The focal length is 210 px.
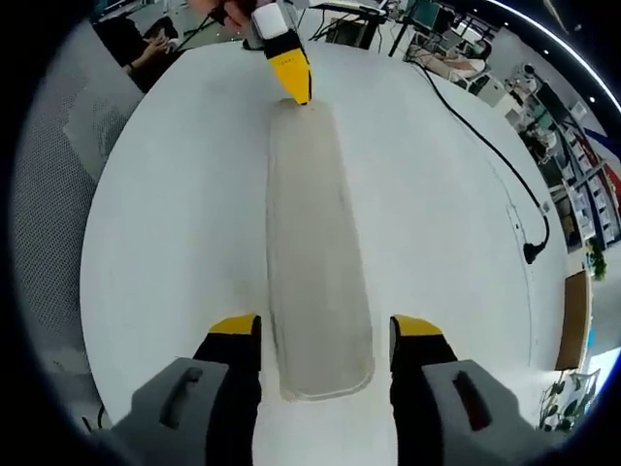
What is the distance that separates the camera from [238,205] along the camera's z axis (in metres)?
0.149

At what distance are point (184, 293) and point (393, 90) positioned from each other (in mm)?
387

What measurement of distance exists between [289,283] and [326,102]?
21.5 centimetres

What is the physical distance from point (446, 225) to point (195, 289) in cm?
23.2

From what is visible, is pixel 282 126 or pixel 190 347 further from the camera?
pixel 282 126

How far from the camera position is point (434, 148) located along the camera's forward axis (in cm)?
23.3

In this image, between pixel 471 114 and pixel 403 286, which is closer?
pixel 403 286

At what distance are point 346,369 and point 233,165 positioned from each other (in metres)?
0.175

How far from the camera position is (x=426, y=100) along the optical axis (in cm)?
29.5

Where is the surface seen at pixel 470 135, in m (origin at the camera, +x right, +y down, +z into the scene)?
(0.286, -0.176, 0.290)

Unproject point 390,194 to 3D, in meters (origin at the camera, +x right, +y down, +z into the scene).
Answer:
(0.064, -0.030, 0.182)

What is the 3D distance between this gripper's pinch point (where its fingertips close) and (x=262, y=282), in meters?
0.054

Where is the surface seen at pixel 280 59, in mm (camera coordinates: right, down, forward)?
(-30, -124, 113)

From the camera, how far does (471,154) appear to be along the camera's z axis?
0.848 ft

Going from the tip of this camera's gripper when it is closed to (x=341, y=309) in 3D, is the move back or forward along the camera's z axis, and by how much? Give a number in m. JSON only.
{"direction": "back", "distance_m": 0.019}

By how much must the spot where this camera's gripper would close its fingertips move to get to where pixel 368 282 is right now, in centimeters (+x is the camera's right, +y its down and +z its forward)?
(2.3, -1.4, 1.8)

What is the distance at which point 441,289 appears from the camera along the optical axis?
0.157 m

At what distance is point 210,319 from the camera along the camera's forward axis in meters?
0.114

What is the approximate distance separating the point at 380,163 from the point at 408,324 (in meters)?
0.154

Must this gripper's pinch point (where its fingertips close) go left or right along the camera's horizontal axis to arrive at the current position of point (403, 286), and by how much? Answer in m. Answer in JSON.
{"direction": "right", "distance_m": 0.054}

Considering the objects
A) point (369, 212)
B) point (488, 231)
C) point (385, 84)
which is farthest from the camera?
point (385, 84)

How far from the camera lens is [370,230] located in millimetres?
163

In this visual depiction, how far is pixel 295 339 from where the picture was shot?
0.100 metres

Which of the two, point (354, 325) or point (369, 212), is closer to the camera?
point (354, 325)

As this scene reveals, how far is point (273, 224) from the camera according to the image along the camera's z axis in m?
0.140

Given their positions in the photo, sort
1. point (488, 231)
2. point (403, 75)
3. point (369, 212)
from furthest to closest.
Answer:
point (403, 75) → point (488, 231) → point (369, 212)

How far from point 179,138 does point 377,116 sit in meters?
0.234
